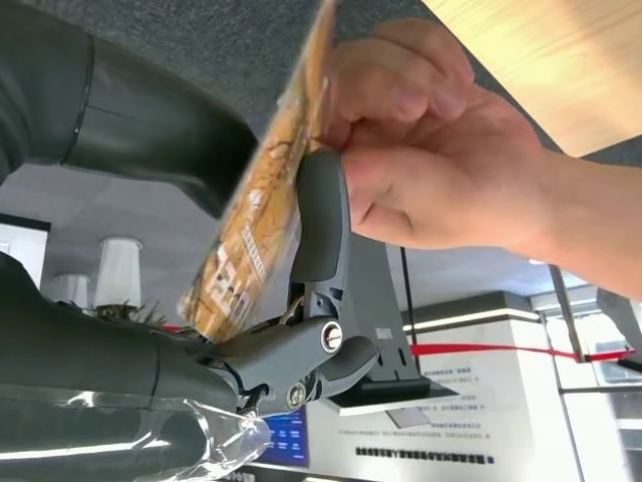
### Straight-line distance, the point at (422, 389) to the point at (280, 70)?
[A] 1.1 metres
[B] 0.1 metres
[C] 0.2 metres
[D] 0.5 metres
[A]

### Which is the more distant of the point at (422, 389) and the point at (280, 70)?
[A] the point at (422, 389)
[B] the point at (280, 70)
[B]

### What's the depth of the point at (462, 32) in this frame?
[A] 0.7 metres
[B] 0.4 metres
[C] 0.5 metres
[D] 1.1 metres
[B]

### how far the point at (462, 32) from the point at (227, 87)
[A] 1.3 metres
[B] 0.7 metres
[A]

